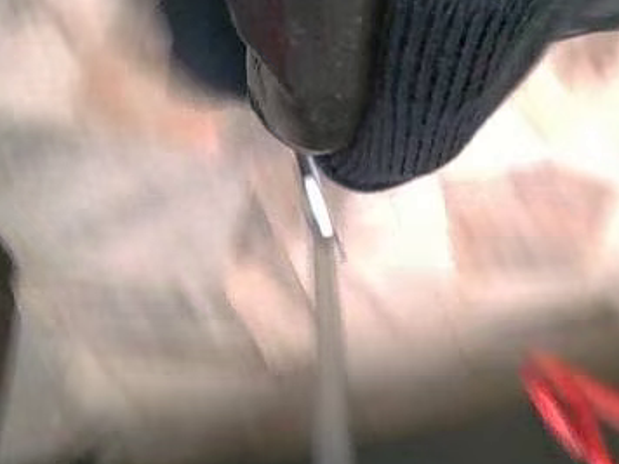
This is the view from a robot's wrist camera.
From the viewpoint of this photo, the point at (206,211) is 1020 millimeters away.
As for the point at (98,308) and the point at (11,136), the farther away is the point at (11,136).
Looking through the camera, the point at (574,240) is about 972 millimeters away.
